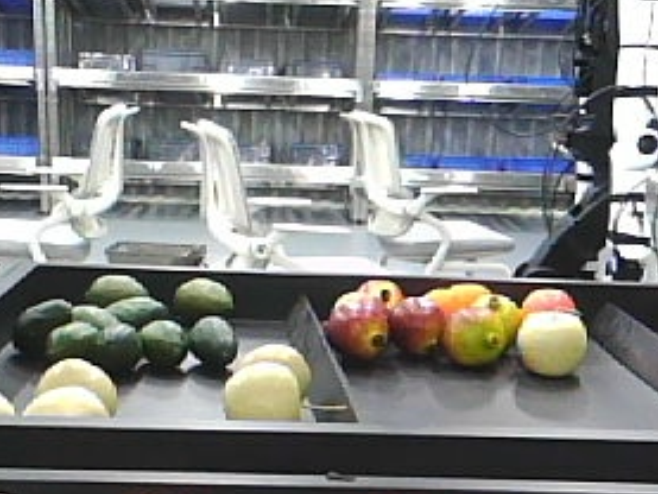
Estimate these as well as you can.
the spot at pixel [519, 412] z-depth (feet): 4.1
the spot at pixel [146, 309] z-depth (feet): 4.8
the spot at pixel [345, 414] z-depth (feet): 3.6
the spot at pixel [633, 305] z-depth (feet): 5.3
